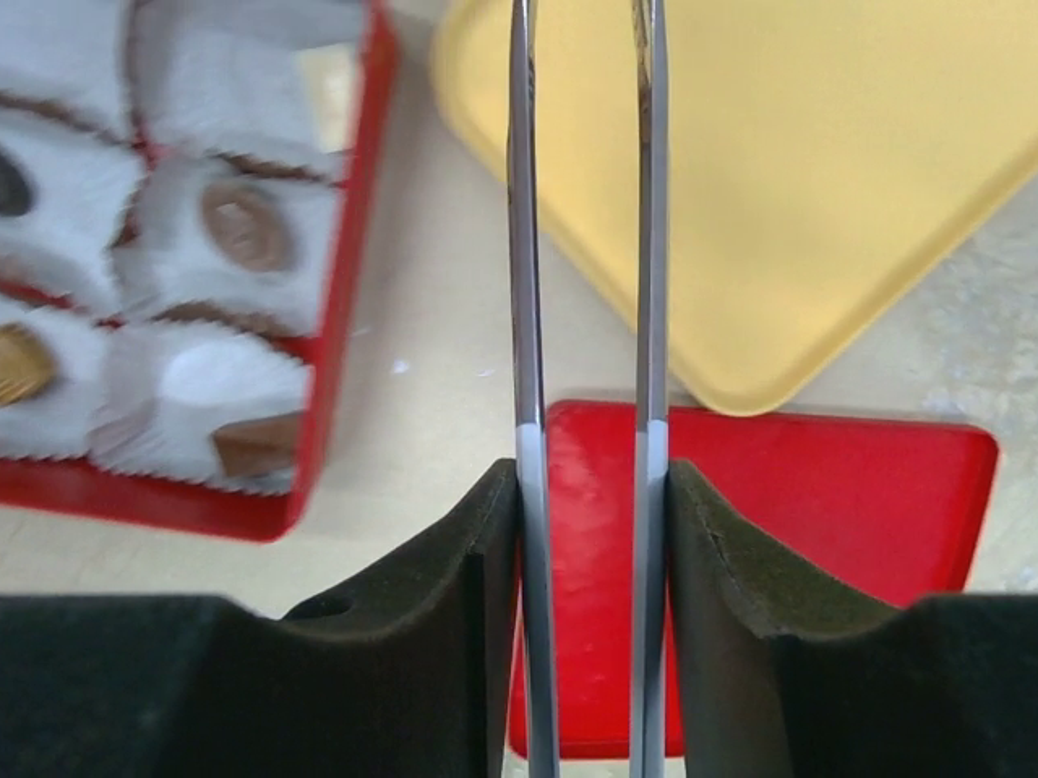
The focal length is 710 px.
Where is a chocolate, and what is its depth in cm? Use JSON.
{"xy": [257, 444], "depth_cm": 29.0}
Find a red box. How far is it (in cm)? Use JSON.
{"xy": [65, 487], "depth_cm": 26.5}
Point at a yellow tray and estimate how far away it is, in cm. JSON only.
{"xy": [873, 114], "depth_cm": 31.6}
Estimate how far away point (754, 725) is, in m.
0.060
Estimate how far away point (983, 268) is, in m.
0.352
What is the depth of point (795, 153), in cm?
31.4
